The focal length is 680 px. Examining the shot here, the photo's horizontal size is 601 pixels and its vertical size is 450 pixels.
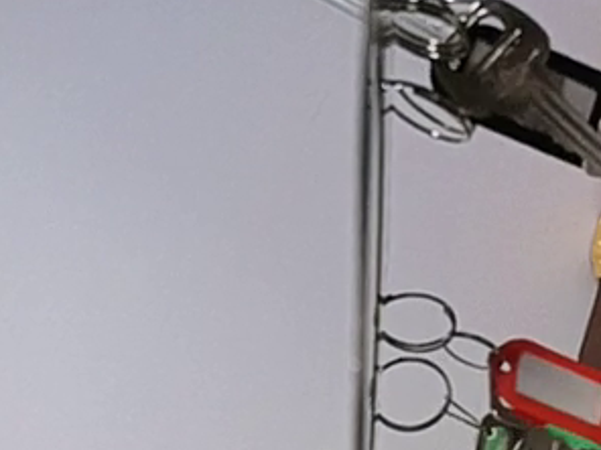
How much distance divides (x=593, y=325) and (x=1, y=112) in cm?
77.1

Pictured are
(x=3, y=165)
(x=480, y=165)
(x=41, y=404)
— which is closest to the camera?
(x=41, y=404)

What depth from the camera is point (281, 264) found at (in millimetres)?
775

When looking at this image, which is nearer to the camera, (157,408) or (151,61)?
(157,408)

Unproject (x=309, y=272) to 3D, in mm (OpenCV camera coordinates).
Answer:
(10, 54, 778)

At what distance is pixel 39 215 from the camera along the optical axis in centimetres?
73.8

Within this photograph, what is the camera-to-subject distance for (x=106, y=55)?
82.1cm

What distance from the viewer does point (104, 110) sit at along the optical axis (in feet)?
2.611

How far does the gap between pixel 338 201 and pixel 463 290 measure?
0.185 meters

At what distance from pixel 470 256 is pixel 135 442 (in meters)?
0.448

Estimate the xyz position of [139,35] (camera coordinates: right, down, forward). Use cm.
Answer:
(-21.0, -24.0, 83.9)

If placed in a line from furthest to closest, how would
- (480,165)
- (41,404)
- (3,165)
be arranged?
(480,165) → (3,165) → (41,404)

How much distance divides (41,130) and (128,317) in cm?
24.7

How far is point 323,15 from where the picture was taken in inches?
35.73

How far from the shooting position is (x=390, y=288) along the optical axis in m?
0.787

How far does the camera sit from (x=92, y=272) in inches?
28.71

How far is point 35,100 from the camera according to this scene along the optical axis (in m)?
0.782

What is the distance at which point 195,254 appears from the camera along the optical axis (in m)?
0.760

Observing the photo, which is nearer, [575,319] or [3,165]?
[3,165]

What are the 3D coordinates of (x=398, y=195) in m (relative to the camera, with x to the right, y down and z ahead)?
(0.121, -0.036, 0.832)

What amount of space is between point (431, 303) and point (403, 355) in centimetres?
7.4

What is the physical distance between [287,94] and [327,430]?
41.3cm

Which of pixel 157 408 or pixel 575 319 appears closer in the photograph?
pixel 157 408
